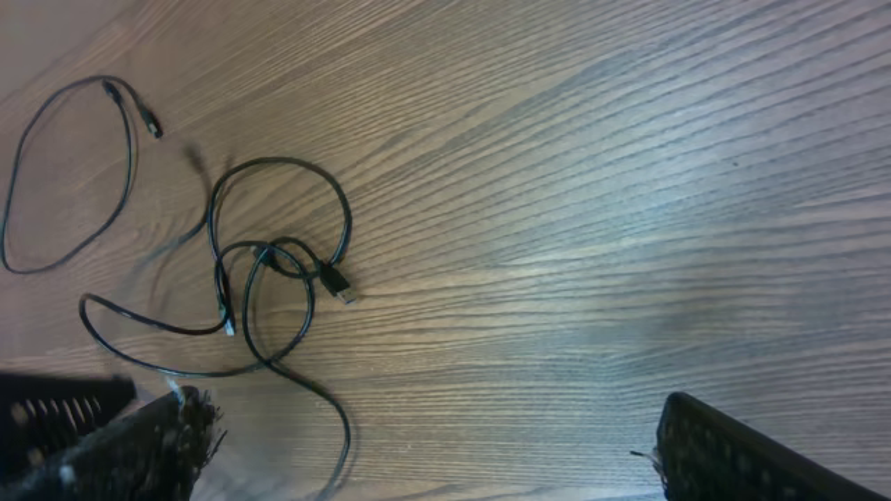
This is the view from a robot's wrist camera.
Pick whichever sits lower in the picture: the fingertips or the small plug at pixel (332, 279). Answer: The fingertips
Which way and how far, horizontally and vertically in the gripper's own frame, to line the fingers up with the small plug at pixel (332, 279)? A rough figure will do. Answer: Left by 0.10 metres; down by 0.12 metres
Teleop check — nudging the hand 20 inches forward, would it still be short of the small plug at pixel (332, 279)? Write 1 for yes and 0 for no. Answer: 0
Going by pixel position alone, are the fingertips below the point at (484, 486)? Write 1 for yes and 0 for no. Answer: 0
